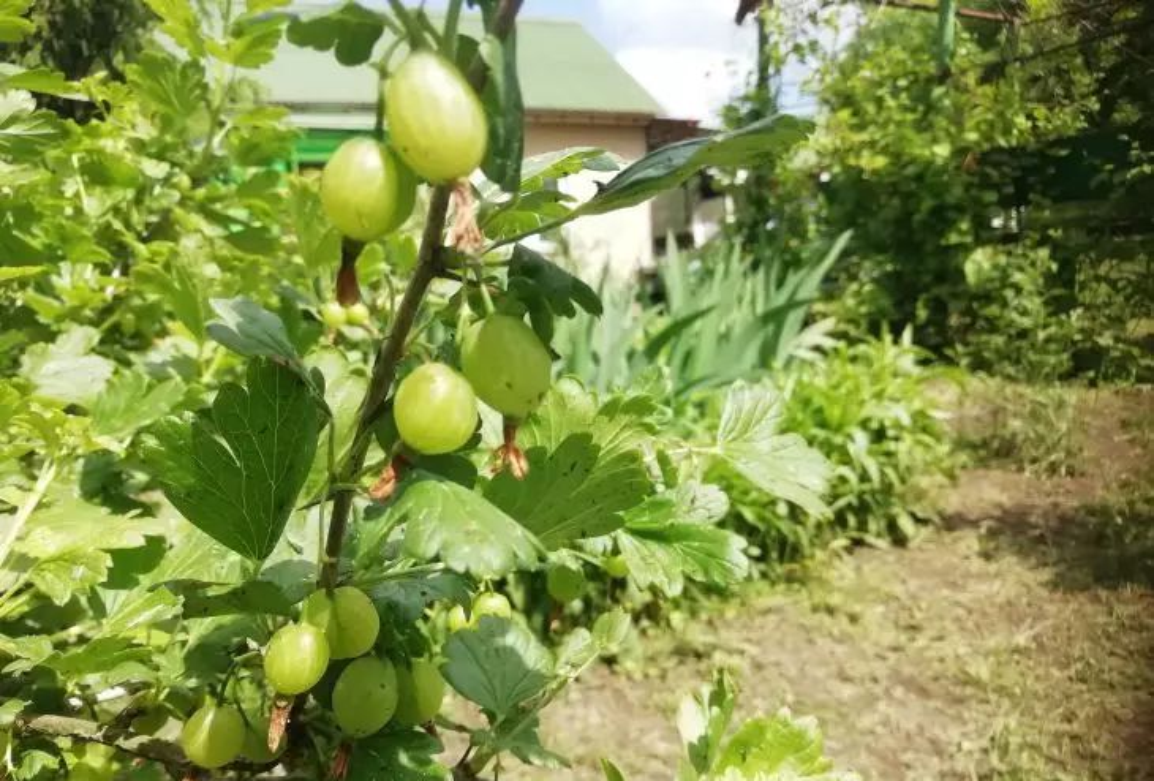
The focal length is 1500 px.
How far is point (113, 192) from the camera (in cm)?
300.6
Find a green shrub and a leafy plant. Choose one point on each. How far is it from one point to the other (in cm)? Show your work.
Green shrub: at (860, 451), depth ≈ 410.0 cm
Leafy plant: at (704, 320), depth ≈ 407.9 cm
Gap in the image plane ≈ 56.0 cm
Depth gap = 410.0 − 407.9 = 2.1 cm
Straight-line distance = √(gap in the image plane² + depth gap²) = √(56.0² + 2.1²) = 56.0 cm
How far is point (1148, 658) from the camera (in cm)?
361.1
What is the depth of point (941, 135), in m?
5.769
